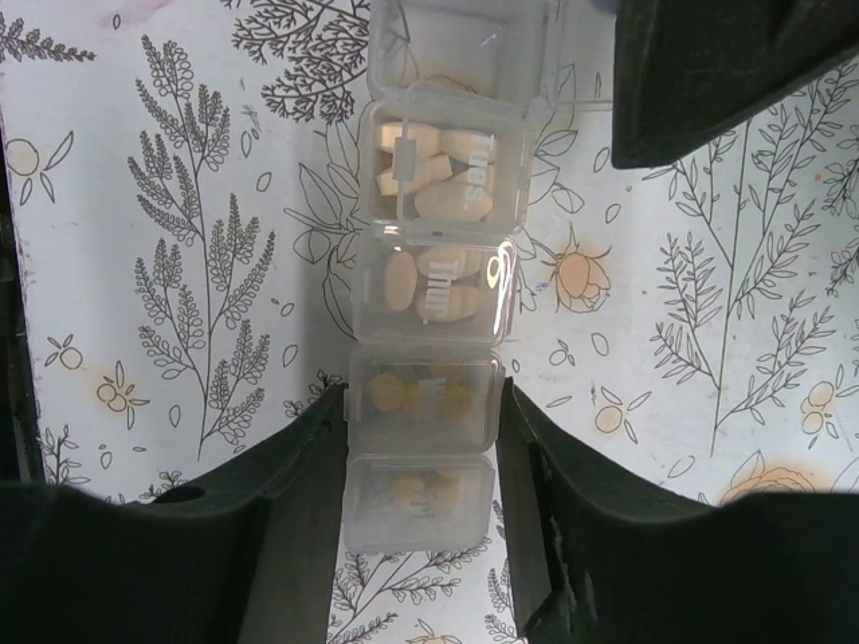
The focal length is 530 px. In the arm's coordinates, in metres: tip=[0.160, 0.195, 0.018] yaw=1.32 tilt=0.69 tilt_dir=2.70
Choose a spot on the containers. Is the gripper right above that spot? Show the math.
Containers: pixel (428, 309)
Where the gripper would land: (425, 395)
Gap right in the image: about 0.000 m
Gap up in the image: about 0.026 m
Image right, in the arm's axes = (cos(yaw), sin(yaw)) = (cos(1.32), sin(1.32)) = (0.248, 0.969)
Image up, in the arm's axes = (-sin(yaw), cos(yaw)) = (-0.969, 0.248)
Move = gap right * image right + gap up * image up = 0.000 * (0.248, 0.969) + 0.026 * (-0.969, 0.248) = (-0.025, 0.006) m
Target = tip + move = (0.160, 0.195) + (-0.025, 0.006) = (0.135, 0.201) m
Distance to move = sqrt((-0.025)^2 + 0.006^2) = 0.026 m
Lined up (within 0.02 m)? 0.026 >= 0.02, so no
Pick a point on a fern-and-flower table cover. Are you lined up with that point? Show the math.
Fern-and-flower table cover: pixel (175, 267)
Where the gripper would land: (425, 395)
Gap right in the image: about -0.066 m
Gap up in the image: about 0.036 m
Image right, in the arm's axes = (cos(yaw), sin(yaw)) = (cos(1.32), sin(1.32)) = (0.248, 0.969)
Image up, in the arm's axes = (-sin(yaw), cos(yaw)) = (-0.969, 0.248)
Move = gap right * image right + gap up * image up = -0.066 * (0.248, 0.969) + 0.036 * (-0.969, 0.248) = (-0.051, -0.055) m
Target = tip + move = (0.160, 0.195) + (-0.051, -0.055) = (0.109, 0.140) m
Distance to move = sqrt((-0.051)^2 + (-0.055)^2) = 0.075 m
Lined up (within 0.02 m)? 0.075 >= 0.02, so no
